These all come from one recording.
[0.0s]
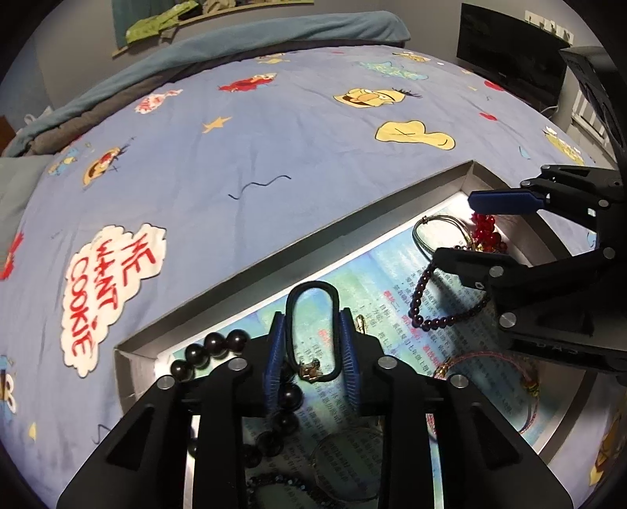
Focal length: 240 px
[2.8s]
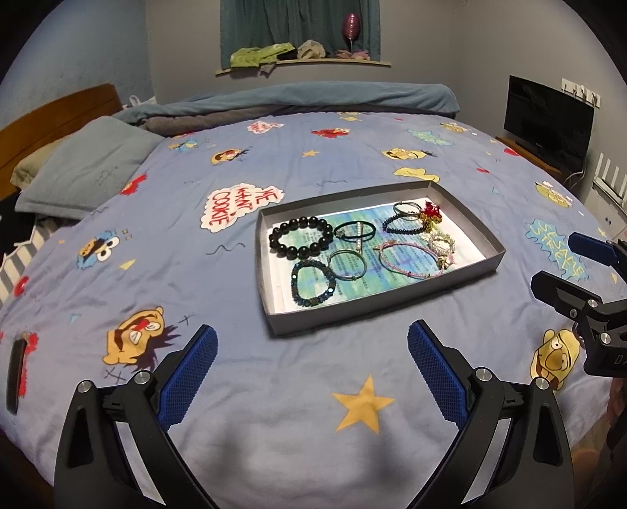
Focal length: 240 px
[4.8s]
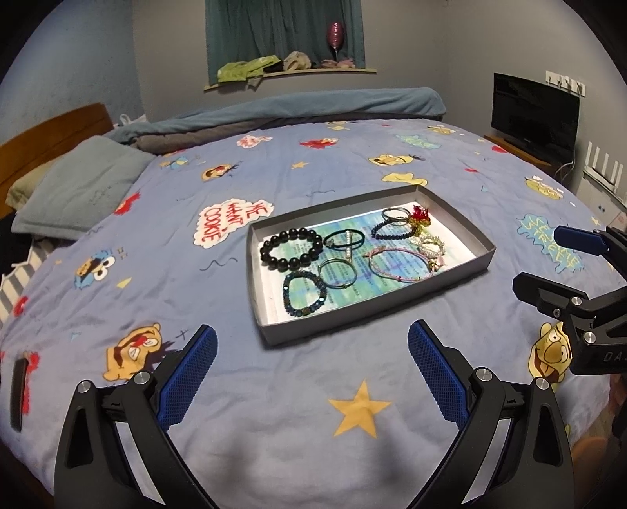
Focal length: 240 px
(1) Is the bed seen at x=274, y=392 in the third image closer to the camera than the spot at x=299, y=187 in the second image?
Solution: Yes.
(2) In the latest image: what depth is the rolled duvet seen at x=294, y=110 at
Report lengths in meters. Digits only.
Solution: 1.002
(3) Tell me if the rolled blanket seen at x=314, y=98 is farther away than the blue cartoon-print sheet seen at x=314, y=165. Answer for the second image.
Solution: Yes.
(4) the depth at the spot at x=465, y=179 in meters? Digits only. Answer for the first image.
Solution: 0.165
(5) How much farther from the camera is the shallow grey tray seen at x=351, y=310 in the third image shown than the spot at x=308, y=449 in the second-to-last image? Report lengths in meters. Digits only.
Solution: 0.075
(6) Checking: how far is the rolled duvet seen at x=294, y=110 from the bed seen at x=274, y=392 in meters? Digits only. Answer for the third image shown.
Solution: 1.166
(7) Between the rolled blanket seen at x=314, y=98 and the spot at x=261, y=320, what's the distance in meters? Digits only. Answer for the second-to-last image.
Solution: 1.103
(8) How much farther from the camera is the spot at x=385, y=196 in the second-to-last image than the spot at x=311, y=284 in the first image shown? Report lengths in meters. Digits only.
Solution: 0.223
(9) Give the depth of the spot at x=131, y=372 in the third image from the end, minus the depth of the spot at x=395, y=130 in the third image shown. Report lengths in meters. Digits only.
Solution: -0.716
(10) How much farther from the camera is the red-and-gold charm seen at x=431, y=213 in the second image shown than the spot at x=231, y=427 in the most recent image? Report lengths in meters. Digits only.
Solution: 0.183
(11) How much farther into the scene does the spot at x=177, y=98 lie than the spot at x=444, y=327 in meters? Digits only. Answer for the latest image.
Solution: 1.395
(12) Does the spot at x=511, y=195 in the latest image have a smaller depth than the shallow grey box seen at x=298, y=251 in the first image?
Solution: No.
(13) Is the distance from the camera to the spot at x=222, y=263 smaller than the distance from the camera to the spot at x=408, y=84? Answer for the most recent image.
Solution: Yes.
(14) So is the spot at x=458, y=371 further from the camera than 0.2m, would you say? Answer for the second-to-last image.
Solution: No.
